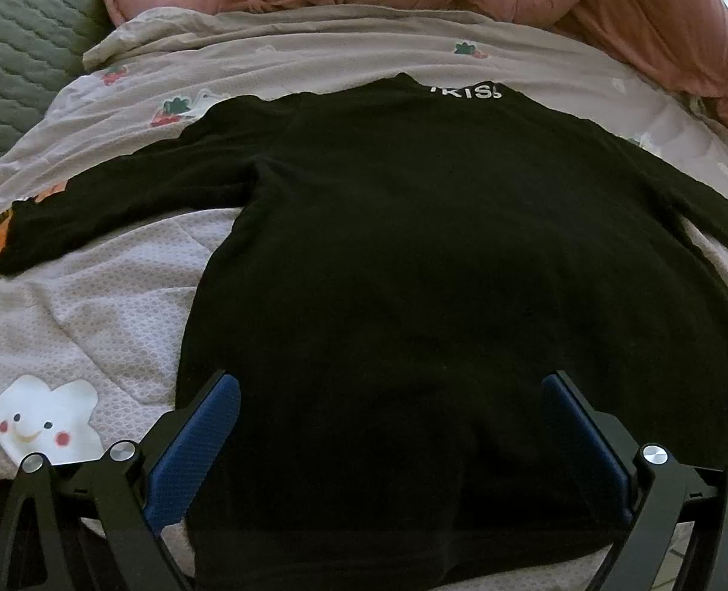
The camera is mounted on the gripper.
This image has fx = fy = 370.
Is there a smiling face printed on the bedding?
Yes, a white cloud-like shape with a smiling face is on the bedding.

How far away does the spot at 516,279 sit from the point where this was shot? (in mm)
211 mm

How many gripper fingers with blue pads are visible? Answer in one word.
Two

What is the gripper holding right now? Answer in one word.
Nothing

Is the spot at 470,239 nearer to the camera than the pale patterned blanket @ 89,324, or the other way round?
the pale patterned blanket @ 89,324

